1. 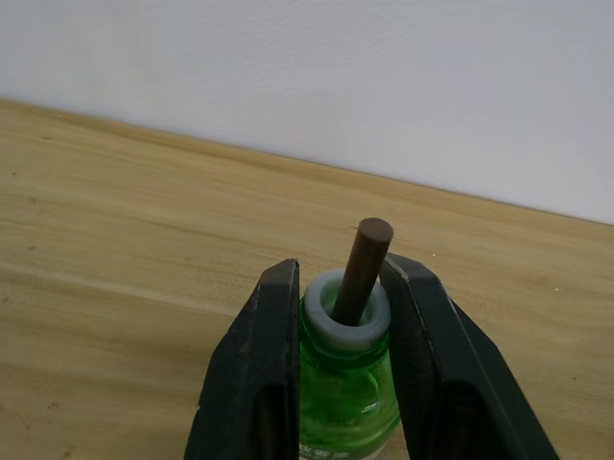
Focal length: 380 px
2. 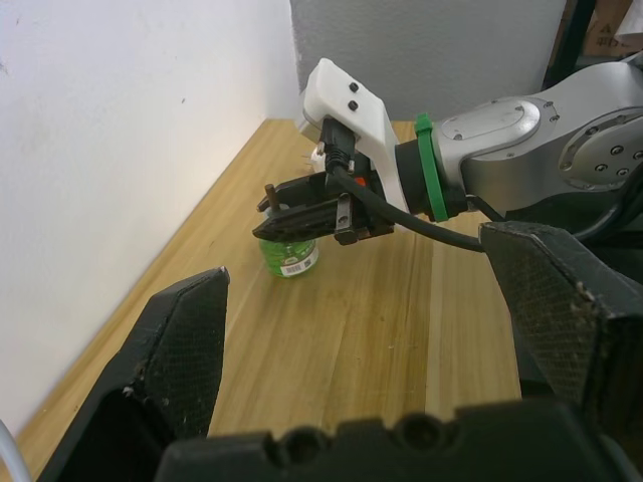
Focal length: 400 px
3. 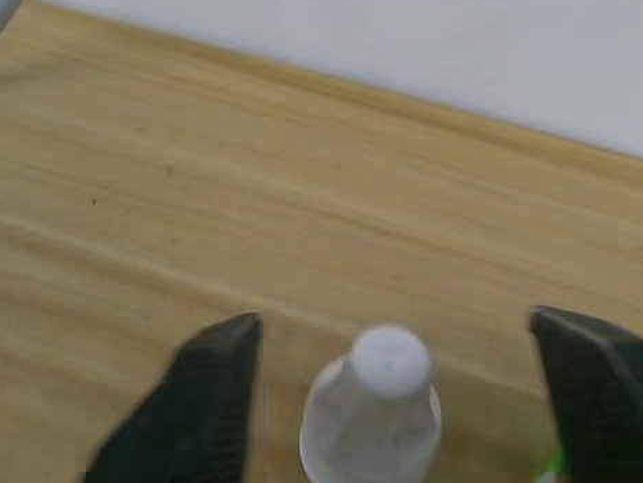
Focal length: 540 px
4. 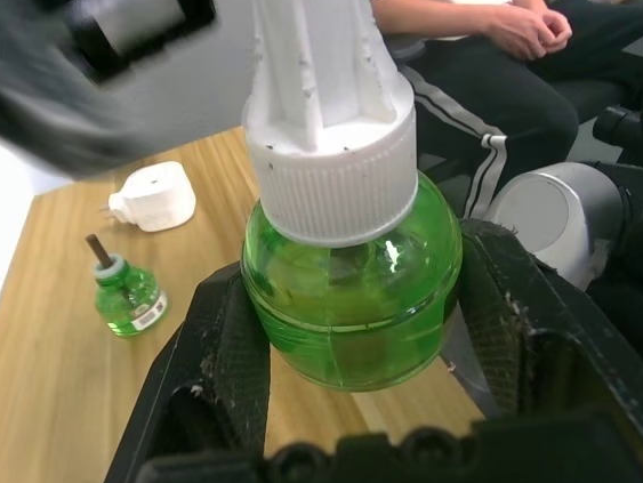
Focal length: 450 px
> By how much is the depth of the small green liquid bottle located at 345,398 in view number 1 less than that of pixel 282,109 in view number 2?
54.2 cm.
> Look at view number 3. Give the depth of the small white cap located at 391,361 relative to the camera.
Roughly 8.9 cm.
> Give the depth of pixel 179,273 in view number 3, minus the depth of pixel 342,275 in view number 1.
5.7 cm.
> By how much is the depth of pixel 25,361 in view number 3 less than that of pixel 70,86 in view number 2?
13.2 cm.
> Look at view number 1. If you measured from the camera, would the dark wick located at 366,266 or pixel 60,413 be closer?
The dark wick located at 366,266.
